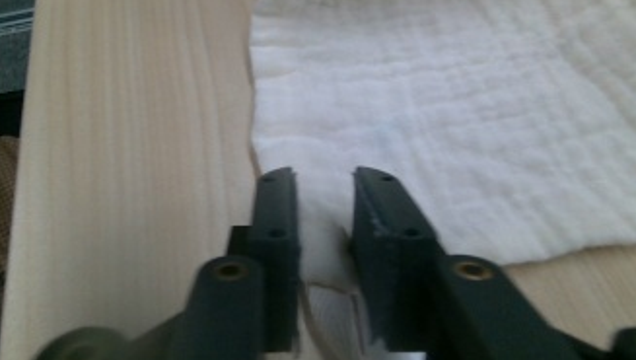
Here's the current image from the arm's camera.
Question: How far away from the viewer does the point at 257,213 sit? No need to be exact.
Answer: 79 mm

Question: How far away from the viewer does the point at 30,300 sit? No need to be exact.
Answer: 101 mm

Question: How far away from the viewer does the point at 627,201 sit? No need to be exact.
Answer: 125 mm

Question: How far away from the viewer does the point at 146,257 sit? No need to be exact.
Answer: 109 mm

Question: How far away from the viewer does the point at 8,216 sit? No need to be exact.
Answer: 193 mm

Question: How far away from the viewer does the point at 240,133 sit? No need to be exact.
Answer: 131 mm

